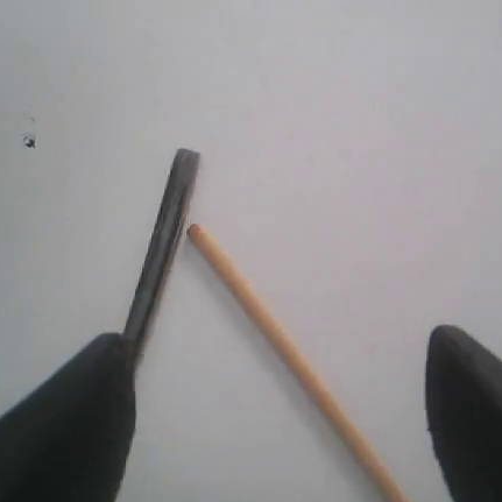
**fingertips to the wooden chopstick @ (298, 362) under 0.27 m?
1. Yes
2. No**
1

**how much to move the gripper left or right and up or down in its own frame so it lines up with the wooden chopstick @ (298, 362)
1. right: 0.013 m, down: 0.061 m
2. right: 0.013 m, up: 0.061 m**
1

